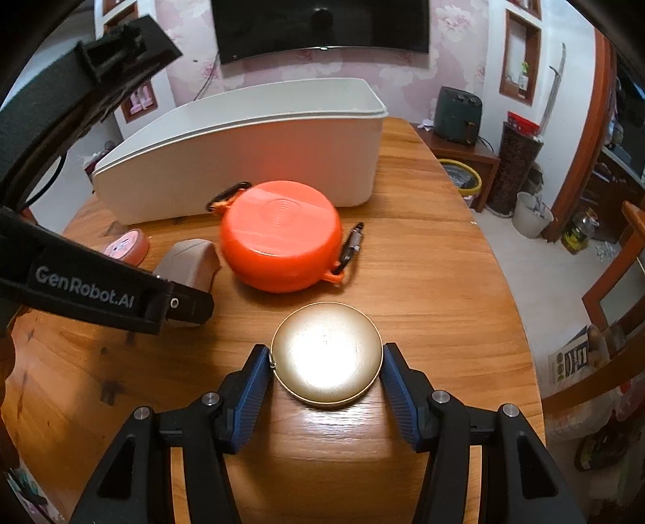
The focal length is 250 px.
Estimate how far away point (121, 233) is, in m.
0.213
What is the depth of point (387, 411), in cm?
10.9
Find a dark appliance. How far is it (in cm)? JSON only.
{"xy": [458, 117], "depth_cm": 85.3}
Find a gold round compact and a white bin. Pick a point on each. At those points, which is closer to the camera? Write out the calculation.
Gold round compact: at (325, 348), depth ~ 11.2 cm
White bin: at (314, 132), depth ~ 13.8 cm
Comparison: 11.2 < 13.8
Closer to the camera: gold round compact
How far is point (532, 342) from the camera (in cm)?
71.6
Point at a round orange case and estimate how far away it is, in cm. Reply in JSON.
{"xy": [281, 230], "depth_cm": 13.0}
